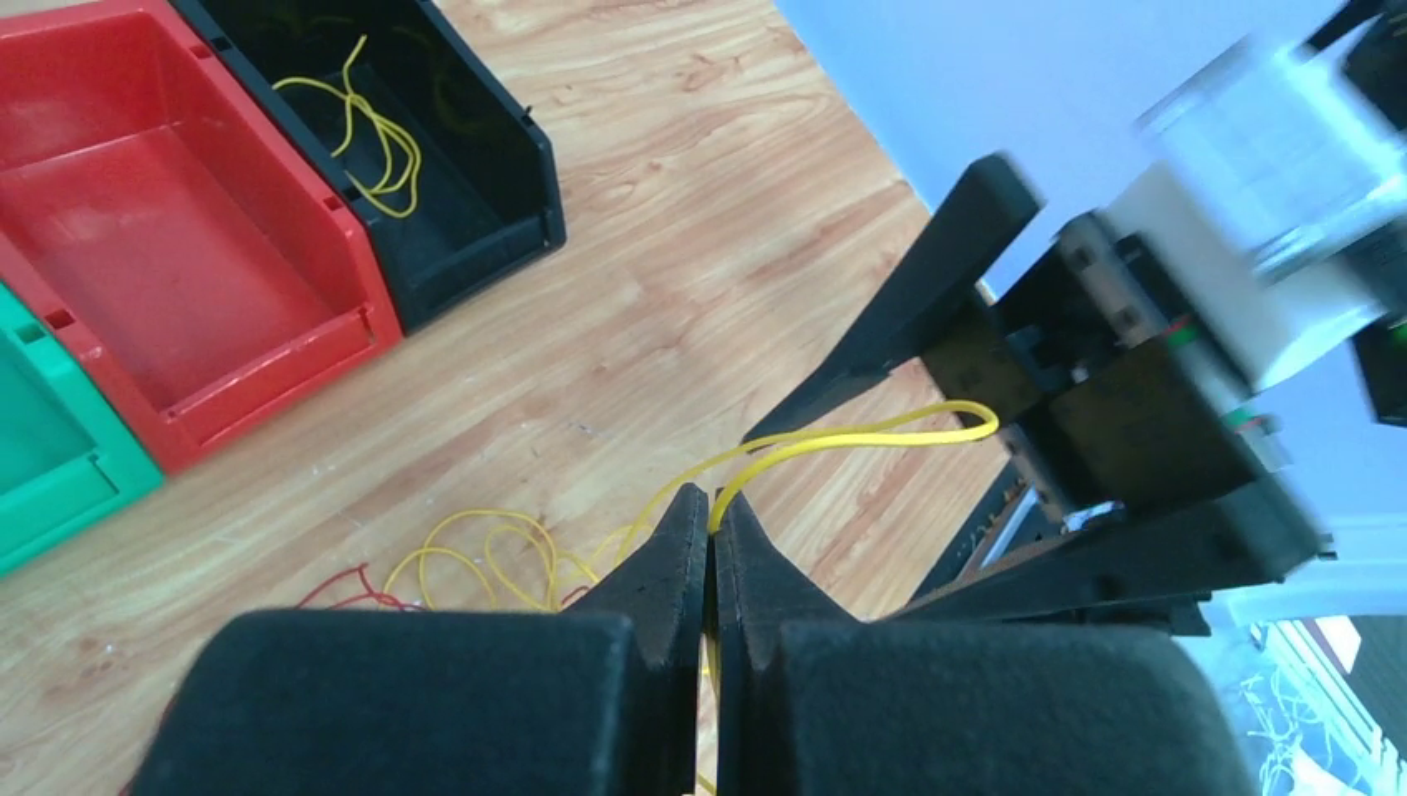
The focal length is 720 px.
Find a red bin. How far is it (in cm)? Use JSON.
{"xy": [188, 257], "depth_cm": 35.8}
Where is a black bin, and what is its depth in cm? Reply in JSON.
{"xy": [485, 224], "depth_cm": 44.8}
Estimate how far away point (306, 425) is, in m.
0.362
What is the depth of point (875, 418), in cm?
56.4
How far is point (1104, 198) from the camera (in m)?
0.670
